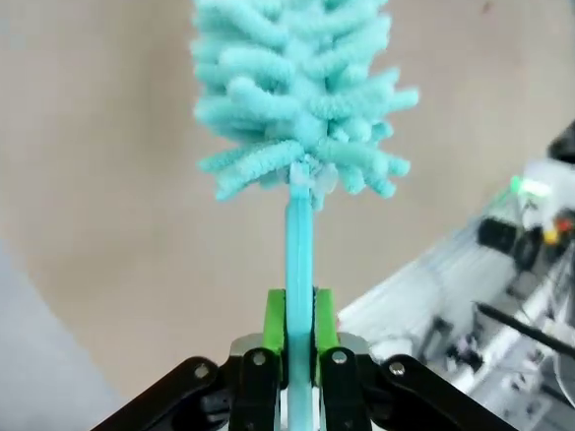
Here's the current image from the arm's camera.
Q1. Please compare pixel (479,175) and pixel (466,354) and say which is nearer to the camera.
A1. pixel (479,175)

Q2. Need depth of pixel (107,161) from the camera. [centimeters]
A2. 28.1

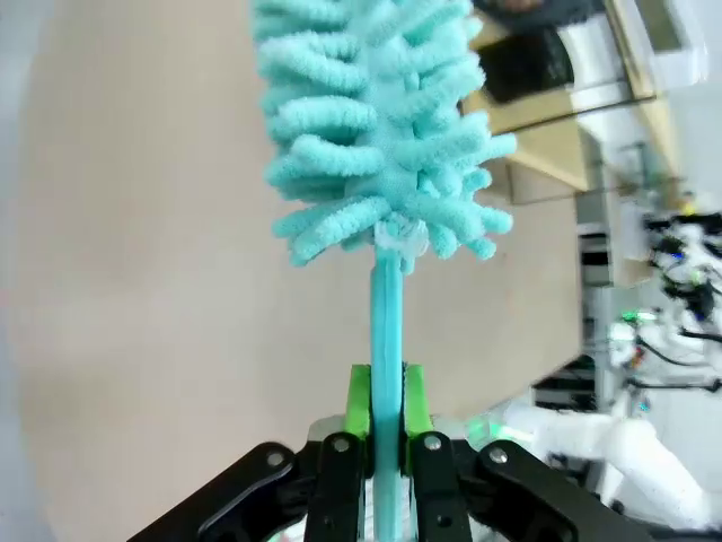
Q3. Please compare pixel (105,303) and pixel (424,508) and say which is nearer to the camera.
A3. pixel (424,508)

Q4. Need depth of pixel (546,268) from the camera. [centimeters]
A4. 88.0

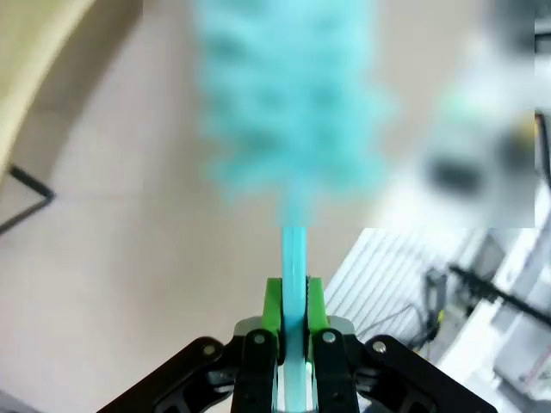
Q5. Please compare pixel (404,312) and pixel (305,149) and say which is nearer to the camera.
A5. pixel (305,149)

Q6. Need depth of pixel (498,344) from the camera. [centimeters]
A6. 75.5

